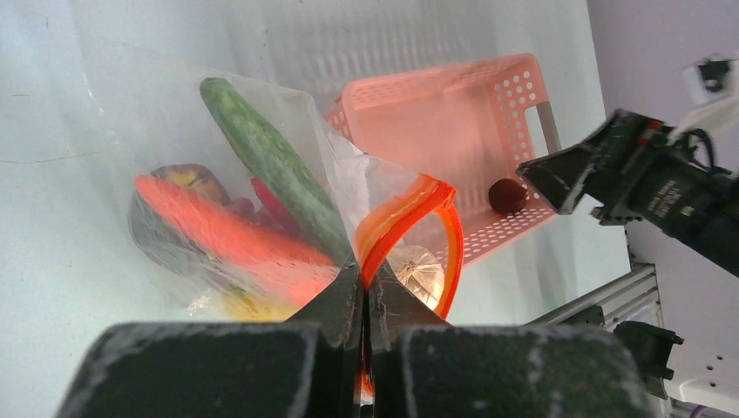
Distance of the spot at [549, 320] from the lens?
Roughly 578mm from the viewpoint.
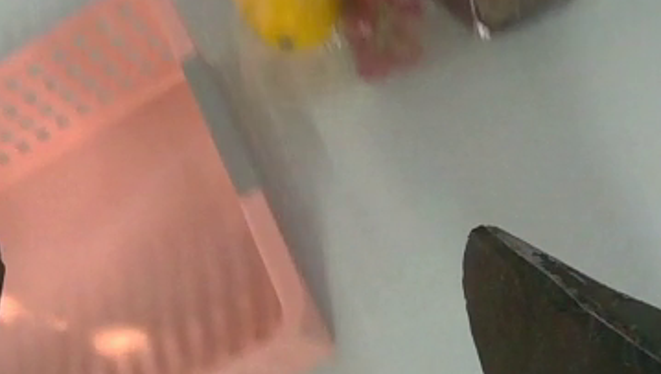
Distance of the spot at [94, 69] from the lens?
Roughly 427mm from the viewpoint.
